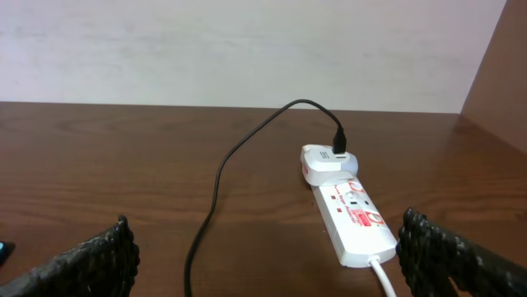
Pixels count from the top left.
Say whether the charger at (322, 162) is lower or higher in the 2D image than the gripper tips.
In the 2D image, the charger at (322, 162) appears higher than the gripper tips.

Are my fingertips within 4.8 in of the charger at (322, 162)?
no

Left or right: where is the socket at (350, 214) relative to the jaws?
The answer is right.

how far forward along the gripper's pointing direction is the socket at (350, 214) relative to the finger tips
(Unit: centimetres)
Approximately 18 cm.

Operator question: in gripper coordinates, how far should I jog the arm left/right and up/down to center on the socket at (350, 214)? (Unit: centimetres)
In gripper coordinates, pointing the fingers straight at the socket at (350, 214) calls for a shift of 10 cm to the right and 13 cm down.

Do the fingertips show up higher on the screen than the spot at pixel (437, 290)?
Yes.

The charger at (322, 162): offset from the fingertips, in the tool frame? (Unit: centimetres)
Move 8 cm to the right, 9 cm down and 23 cm forward.

